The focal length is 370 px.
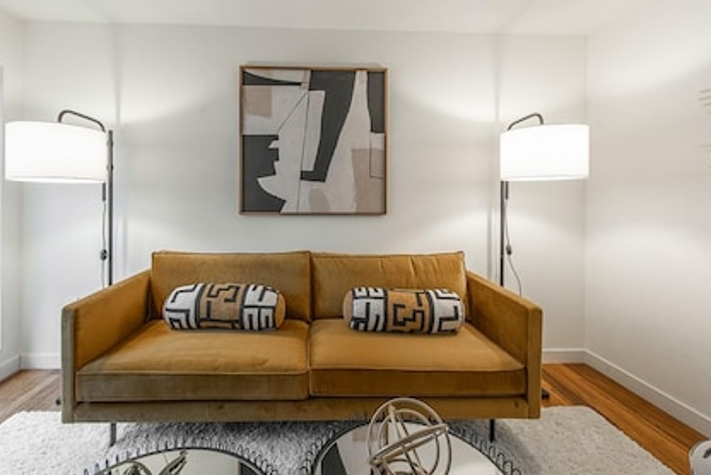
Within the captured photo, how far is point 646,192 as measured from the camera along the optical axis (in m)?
2.28

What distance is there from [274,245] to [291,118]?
2.80 ft

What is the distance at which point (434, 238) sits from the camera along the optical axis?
8.53 feet

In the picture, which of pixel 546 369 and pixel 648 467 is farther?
pixel 546 369

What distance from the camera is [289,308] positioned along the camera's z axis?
2.18 m

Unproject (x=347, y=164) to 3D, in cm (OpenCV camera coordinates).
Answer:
(-7, -50, 242)

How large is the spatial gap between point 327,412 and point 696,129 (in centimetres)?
229

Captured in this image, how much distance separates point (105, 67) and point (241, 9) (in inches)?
39.5

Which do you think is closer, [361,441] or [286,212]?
[361,441]

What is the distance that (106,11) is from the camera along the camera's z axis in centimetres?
202

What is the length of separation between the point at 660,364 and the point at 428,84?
2097 millimetres

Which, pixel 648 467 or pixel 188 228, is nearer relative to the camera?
pixel 648 467

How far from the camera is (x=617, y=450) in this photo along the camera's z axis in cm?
187

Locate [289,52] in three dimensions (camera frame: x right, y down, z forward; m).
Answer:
(-0.45, -1.25, 2.32)

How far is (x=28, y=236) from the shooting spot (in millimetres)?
2252

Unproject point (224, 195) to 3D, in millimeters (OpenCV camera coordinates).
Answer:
(-895, -296, 2384)

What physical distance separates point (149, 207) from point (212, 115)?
75cm

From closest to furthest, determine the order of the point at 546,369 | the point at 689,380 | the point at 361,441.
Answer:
the point at 361,441, the point at 689,380, the point at 546,369

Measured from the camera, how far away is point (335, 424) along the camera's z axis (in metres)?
1.93

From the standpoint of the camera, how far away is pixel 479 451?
131cm

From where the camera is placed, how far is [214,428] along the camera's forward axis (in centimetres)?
185

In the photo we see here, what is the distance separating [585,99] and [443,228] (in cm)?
134

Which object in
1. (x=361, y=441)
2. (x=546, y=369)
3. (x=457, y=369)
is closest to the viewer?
(x=361, y=441)
